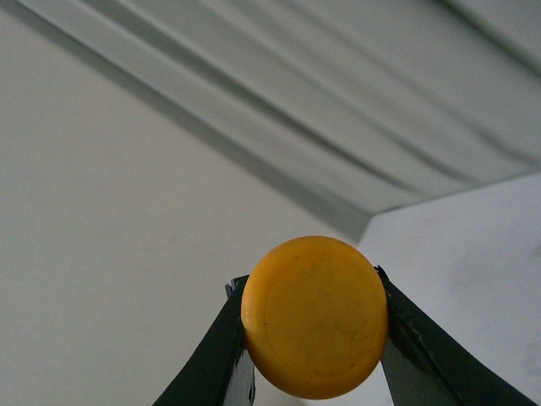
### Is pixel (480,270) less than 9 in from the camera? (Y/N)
N

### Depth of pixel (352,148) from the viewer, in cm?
61.9 cm.

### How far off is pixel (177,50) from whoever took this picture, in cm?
Close to 58.1 cm.

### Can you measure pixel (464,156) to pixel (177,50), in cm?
50.3 cm or so.

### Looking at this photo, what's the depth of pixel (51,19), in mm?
It's roughly 756 mm from the lens.

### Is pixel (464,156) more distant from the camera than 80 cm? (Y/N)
N

